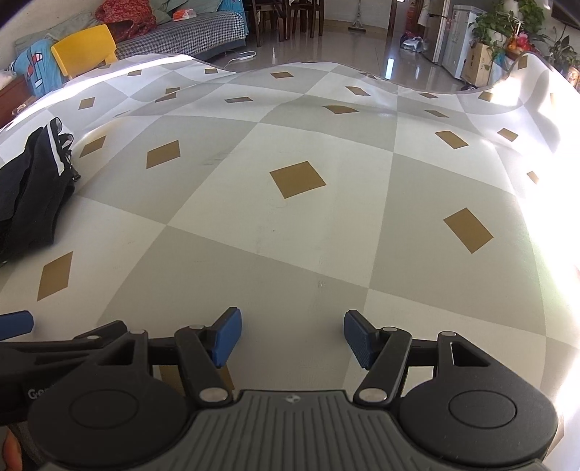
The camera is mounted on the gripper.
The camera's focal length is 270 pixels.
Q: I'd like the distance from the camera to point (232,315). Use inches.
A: I'd estimate 4.8 inches.
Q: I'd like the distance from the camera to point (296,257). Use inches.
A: I'd estimate 7.8 inches.
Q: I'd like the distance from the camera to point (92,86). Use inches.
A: I'd estimate 21.4 inches.
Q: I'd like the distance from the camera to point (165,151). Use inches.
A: I'd estimate 11.8 inches.
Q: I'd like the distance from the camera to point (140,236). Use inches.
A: I'd estimate 8.4 inches.
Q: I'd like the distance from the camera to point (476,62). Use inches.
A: I'd estimate 52.3 inches.
